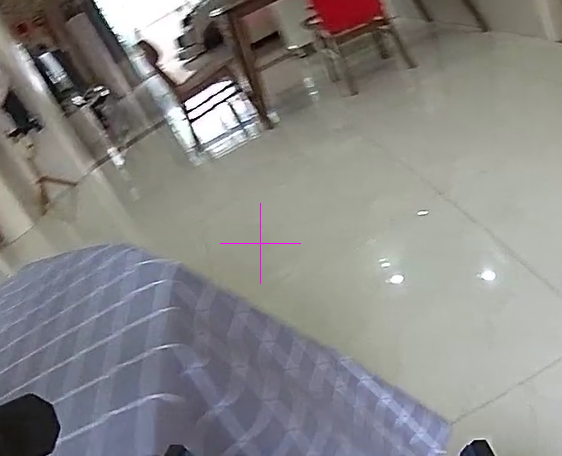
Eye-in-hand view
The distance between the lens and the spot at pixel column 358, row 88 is 2.92m.
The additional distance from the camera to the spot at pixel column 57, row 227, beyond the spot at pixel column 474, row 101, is 1.48m.
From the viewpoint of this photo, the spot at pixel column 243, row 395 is 0.32m away.
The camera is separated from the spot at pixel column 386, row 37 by 3.51m.
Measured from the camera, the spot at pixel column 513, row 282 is 1.19m away.
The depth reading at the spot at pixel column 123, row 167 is 4.07m.
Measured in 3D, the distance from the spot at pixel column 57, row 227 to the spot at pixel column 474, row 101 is 2.84m.
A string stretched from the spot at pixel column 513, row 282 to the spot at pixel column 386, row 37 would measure 2.74m.
